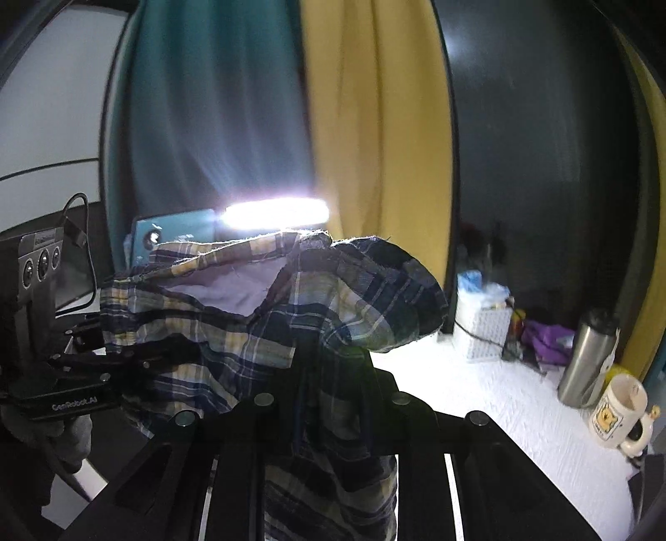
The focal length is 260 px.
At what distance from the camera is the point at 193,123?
1.495 ft

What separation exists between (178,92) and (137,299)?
63.6 centimetres

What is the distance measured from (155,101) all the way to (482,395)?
989 millimetres

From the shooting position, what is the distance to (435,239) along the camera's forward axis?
489mm

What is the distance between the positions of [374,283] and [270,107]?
463 millimetres

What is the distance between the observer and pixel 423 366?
0.462 meters

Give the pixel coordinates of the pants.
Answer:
(250, 316)

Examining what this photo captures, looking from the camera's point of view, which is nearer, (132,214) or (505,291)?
(505,291)

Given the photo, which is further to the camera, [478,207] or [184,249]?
[478,207]

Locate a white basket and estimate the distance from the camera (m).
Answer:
[483, 329], 0.429 m

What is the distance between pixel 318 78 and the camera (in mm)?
349

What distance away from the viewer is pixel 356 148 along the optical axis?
17.23 inches

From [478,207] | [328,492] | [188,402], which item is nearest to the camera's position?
[328,492]

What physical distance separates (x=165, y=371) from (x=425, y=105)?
0.524m

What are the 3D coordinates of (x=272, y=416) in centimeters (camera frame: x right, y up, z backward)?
(-1.9, -4.1, -7.2)

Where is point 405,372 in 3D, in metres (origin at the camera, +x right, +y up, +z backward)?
(0.139, -0.163, -0.452)

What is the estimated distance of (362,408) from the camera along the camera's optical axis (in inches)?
3.12

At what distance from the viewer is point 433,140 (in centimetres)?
39.1

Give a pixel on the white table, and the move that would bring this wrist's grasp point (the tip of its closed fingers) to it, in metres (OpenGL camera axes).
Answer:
[479,400], offset (0.247, -0.156, -0.219)

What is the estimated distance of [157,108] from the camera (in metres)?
0.433
